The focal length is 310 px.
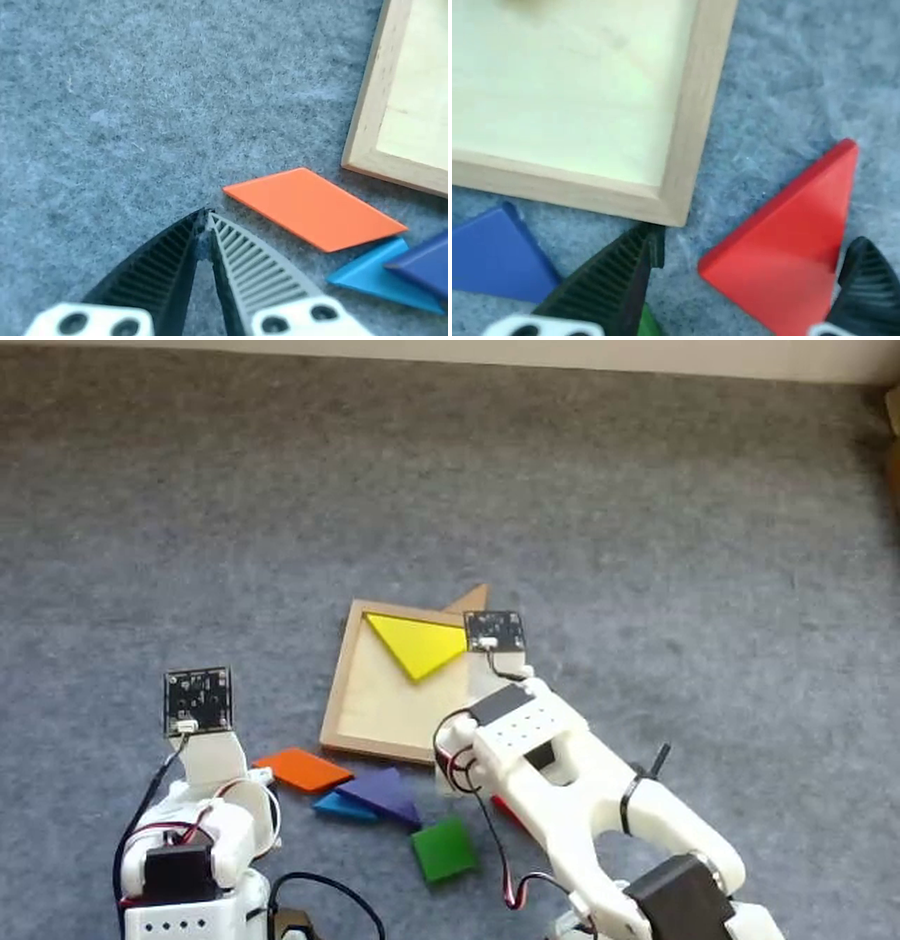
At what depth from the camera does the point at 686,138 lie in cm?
9.3

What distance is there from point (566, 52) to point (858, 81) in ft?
0.282

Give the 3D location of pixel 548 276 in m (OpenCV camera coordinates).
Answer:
(-0.050, 0.040, 0.117)

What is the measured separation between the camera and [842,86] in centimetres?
9.4

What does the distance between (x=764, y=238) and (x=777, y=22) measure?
66mm

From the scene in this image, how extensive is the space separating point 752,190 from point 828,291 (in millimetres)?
45

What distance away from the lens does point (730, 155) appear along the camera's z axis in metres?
0.104

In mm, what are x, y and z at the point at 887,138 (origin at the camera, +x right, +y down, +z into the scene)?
(64, -9, 100)

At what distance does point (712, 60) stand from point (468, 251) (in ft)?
0.335

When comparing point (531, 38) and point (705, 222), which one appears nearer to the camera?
point (531, 38)

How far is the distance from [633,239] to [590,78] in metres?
0.053

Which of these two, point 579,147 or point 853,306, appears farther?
point 579,147

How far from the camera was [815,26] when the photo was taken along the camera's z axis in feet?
0.290

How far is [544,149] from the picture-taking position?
103 millimetres

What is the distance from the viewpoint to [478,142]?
10.3 centimetres

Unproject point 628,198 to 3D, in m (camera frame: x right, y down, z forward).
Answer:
(-0.018, 0.010, 0.102)

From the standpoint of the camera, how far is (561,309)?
0.079 m

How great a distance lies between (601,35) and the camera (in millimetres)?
89

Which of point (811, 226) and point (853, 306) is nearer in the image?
point (853, 306)

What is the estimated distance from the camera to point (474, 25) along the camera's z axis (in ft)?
0.294

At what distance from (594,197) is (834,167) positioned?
0.075 meters
